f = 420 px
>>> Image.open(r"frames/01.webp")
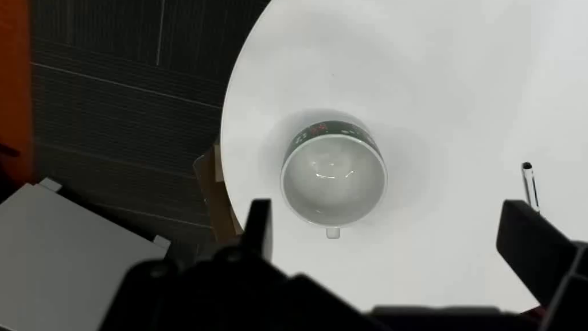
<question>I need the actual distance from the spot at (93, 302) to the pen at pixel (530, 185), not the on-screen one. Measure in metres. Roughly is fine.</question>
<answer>roughly 1.05 m</answer>
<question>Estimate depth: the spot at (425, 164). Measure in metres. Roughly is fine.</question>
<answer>roughly 0.55 m</answer>
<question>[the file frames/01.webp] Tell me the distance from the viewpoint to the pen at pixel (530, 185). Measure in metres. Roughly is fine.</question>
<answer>roughly 0.56 m</answer>
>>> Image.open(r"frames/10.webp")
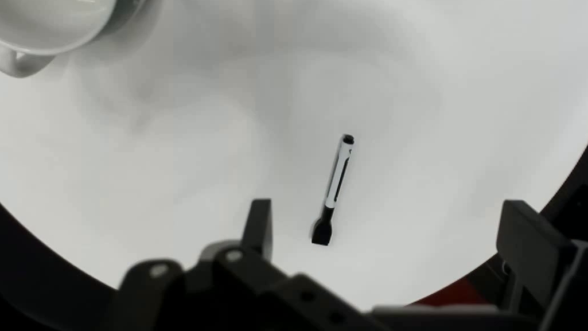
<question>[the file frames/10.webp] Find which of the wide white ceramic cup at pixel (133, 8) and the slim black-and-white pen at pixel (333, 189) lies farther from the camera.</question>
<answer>the slim black-and-white pen</answer>
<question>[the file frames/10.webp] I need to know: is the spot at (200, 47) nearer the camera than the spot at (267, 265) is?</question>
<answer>no</answer>
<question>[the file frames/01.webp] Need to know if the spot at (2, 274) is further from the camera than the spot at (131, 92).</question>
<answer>no</answer>
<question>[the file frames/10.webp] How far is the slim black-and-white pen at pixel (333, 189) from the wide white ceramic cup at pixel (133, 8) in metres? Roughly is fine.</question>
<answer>roughly 0.23 m</answer>
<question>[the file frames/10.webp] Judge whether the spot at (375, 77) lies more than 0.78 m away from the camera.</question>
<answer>no</answer>
